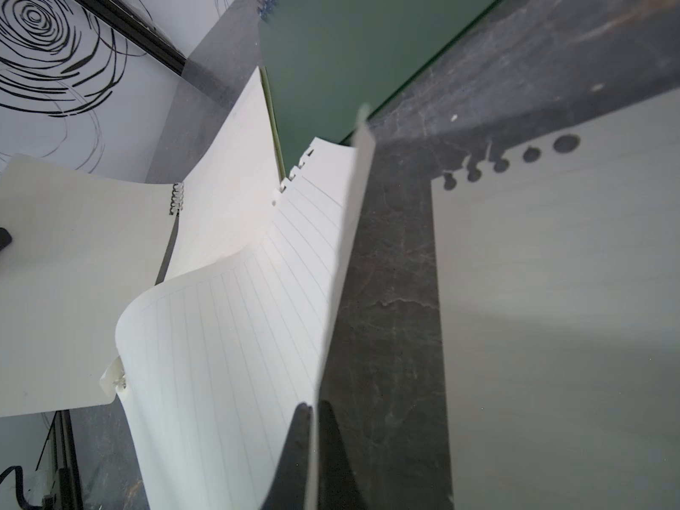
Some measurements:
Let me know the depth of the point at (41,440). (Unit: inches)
19.0

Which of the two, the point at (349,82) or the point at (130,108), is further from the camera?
point at (130,108)

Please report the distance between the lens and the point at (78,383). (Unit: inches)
9.5

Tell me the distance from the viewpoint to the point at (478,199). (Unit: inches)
4.6

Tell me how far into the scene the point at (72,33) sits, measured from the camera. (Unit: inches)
20.4

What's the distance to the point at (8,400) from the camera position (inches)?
8.5

